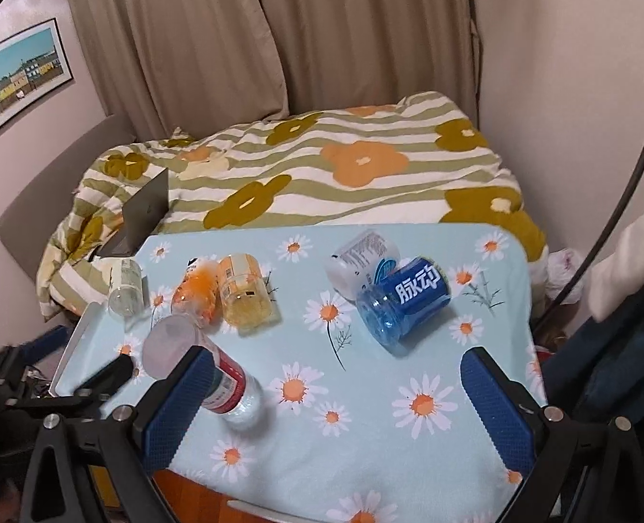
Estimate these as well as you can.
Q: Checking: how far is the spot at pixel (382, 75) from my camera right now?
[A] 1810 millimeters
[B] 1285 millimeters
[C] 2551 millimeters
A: B
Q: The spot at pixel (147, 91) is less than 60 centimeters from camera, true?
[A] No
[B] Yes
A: A
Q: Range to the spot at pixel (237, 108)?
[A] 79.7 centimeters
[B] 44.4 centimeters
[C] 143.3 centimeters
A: C
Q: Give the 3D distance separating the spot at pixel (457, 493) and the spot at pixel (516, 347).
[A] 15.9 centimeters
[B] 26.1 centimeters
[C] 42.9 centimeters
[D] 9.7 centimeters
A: A
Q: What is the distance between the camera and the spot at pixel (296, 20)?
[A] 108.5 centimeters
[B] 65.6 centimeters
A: A
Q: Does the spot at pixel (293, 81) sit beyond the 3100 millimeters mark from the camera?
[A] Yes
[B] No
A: B
